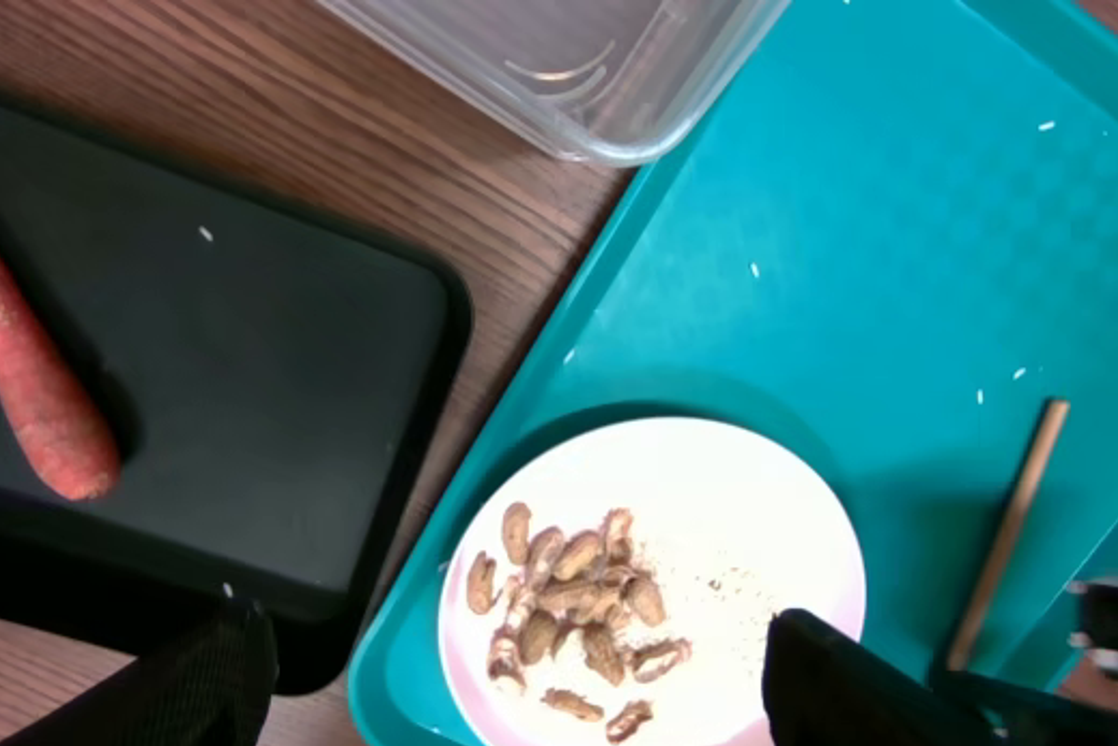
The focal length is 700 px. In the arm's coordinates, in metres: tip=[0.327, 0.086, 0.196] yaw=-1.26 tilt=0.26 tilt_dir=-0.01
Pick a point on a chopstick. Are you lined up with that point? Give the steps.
Chopstick: at (1058, 409)
Spot straight below the gripper: (479, 368)
Gap right in the picture ≈ 0.258 m
Gap up in the picture ≈ -0.018 m
Picture right, in the arm's axes = (cos(yaw), sin(yaw)) = (cos(-1.26), sin(-1.26)) = (0.306, -0.952)
Picture up, in the arm's axes = (-sin(yaw), cos(yaw)) = (0.952, 0.306)
Move = gap right × picture right + gap up × picture up = 0.258 × (0.306, -0.952) + (-0.018) × (0.952, 0.306) = (0.062, -0.251) m
New position = tip + move = (0.327, 0.086) + (0.062, -0.251) = (0.389, -0.165) m
Distance to move = √(0.062² + (-0.251)²) = 0.259 m
Lined up (within 0.02 m)? 0.259 ≥ 0.02, so no
